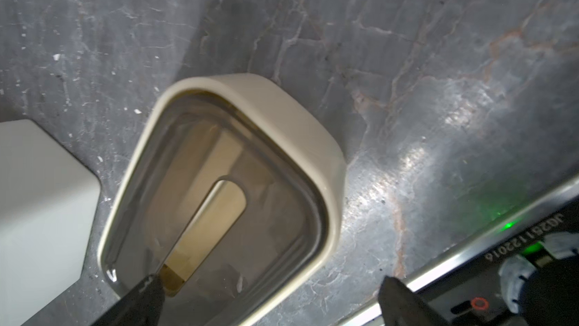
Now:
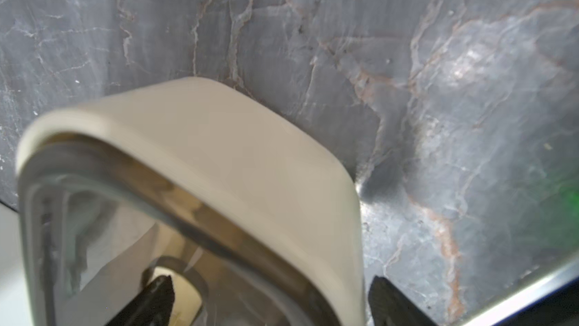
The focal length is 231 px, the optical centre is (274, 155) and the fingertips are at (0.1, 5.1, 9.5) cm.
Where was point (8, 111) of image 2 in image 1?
[90, 67]
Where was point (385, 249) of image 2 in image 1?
[357, 219]
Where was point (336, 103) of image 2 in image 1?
[341, 109]
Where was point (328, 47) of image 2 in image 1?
[342, 73]
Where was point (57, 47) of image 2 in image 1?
[149, 30]
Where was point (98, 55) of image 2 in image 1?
[179, 42]
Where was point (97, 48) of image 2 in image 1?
[180, 38]
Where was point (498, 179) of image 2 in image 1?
[434, 179]
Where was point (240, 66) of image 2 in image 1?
[281, 72]
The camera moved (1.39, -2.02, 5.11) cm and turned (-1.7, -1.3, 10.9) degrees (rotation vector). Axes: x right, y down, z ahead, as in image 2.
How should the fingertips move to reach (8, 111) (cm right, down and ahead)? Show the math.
Match in image 1: (90, 67)
Lens distortion: small
Corrected for the turn = (90, 67) rotated by (1.7, 1.3, -10.9) degrees = (83, 97)
Disparity in x = 83 − 8 = 75 px
Pixels from centre = 83 − 274 = -191 px
Depth = (focal length × move right − pixels from centre × move ahead) ÷ disparity = (231 × 1.39 − (-191) × 5.11) ÷ 75 = (321.09 − (-976.01)) ÷ 75 = 1297.1 ÷ 75 = 17.3 cm
Right of the camera ≈ -19.9 cm
Down from the camera ≈ -3.0 cm
From the fingertips = (right, down, depth) − fingertips = (-19.9, -3.0, 17.3) − (0.1, 5.1, 9.5) = (-20.0, -8.1, 7.8) cm
Would the fingertips close on that exact spot? no
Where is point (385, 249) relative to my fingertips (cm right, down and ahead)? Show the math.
Match in image 1: (357, 219)
Lens distortion: small
Corrected for the turn = (357, 219) rotated by (1.7, 1.3, -10.9) degrees = (372, 195)
Disparity in y = 195 − 249 = -54 px
Pixels from centre = 195 − 155 = 40 px
Depth = (focal length × move down − pixels from centre × move ahead) ÷ disparity = (231 × (-2.02) − 40 × 5.11) ÷ (-54) = (-466.62 − 204.4) ÷ (-54) = -671.02 ÷ (-54) = 12.4 cm
Right of the camera ≈ 6.0 cm
Down from the camera ≈ 4.7 cm
From the fingertips = (right, down, depth) − fingertips = (6.0, 4.7, 12.4) − (0.1, 5.1, 9.5) = (5.9, -0.4, 2.9) cm
Would the fingertips close on that exact spot? no
